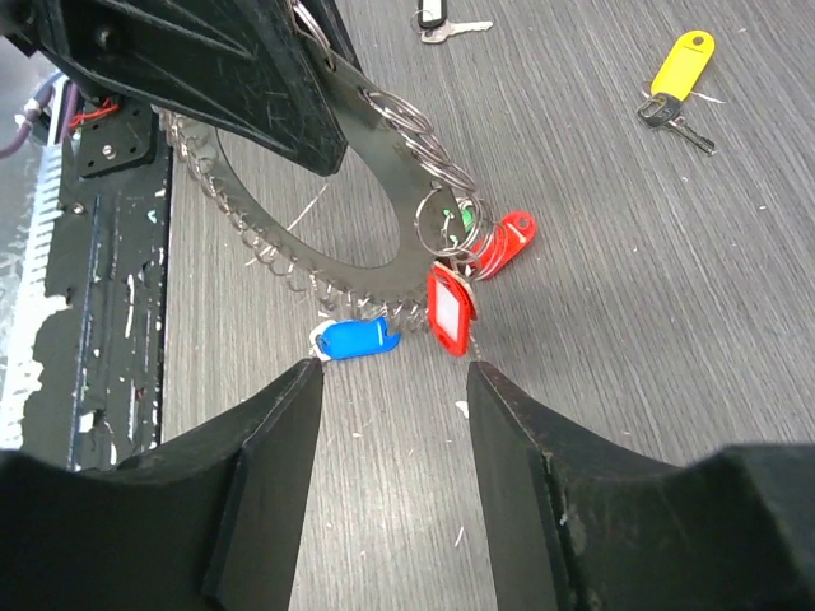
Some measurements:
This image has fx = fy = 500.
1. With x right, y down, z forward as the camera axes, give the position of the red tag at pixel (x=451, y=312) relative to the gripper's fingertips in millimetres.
(19, -17, 19)
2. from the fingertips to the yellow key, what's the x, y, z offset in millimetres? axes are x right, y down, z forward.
(181, -178, 155)
